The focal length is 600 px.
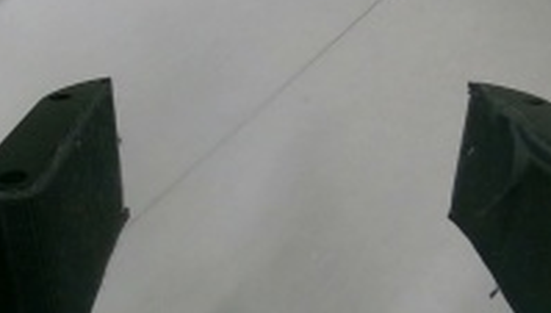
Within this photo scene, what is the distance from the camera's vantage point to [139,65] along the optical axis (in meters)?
0.186

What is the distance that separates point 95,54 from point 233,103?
4.8 centimetres

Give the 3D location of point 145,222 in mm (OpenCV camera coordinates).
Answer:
(-35, 18, 158)

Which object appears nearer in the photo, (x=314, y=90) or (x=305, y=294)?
(x=305, y=294)

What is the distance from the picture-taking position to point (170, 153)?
17.0 centimetres

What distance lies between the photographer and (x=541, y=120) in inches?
3.71

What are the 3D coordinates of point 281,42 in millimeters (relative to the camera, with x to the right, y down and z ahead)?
(1, -36, 192)

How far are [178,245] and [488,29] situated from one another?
0.123m

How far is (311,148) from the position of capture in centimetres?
17.2

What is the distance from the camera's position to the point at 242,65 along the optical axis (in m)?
0.187

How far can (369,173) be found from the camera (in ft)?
0.555

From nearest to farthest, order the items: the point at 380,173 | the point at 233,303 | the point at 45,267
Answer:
the point at 45,267
the point at 233,303
the point at 380,173

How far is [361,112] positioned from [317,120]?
0.045 feet

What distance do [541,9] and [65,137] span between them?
0.173m

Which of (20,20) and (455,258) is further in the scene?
(20,20)

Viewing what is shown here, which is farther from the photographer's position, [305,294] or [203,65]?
[203,65]

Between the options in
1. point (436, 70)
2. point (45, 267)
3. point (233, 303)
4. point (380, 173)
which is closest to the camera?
point (45, 267)

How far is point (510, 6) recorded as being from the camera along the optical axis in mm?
205

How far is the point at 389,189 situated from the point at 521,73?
0.204 ft

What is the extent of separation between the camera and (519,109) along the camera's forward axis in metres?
0.098

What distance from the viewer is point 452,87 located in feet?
0.613

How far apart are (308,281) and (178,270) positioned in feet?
0.109

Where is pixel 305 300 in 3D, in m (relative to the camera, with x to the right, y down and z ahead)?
(0.007, 0.036, 0.149)
